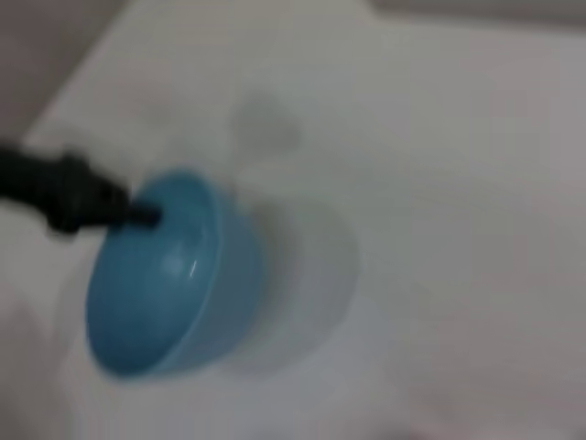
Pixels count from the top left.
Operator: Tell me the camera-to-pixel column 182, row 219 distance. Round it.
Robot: around 41 cm
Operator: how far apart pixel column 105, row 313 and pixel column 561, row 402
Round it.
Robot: around 29 cm
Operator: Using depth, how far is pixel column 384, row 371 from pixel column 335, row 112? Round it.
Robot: around 22 cm
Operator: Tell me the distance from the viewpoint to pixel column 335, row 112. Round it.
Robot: around 47 cm
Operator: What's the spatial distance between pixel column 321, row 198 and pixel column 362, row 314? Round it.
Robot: around 11 cm
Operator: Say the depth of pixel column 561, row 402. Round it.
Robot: around 29 cm
